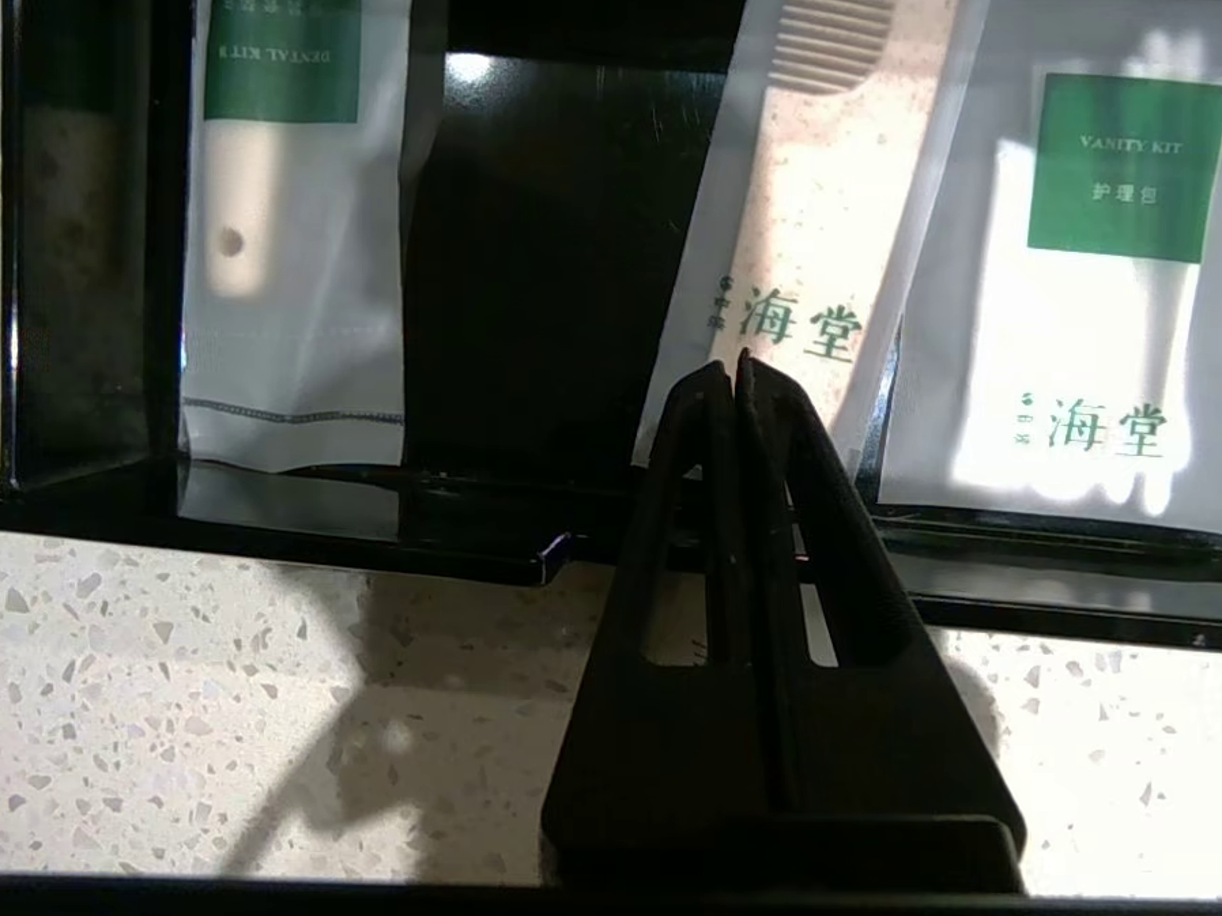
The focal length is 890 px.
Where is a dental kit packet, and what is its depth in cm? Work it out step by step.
Position in the image: (293, 207)
Opposite edges: (189, 200), (398, 205)
Size in the image = √((398 - 189)² + (205 - 200)²) = 209 px
Real size ≈ 3.7 cm
Depth = focal length · real size / size in the image = 890 · 3.7 / 209 = 15.8 cm
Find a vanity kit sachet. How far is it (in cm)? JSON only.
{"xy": [1121, 276], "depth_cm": 14.7}
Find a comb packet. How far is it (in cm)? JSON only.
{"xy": [803, 207], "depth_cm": 15.0}
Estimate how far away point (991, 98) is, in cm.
14.6
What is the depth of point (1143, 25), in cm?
14.4
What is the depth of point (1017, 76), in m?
0.14
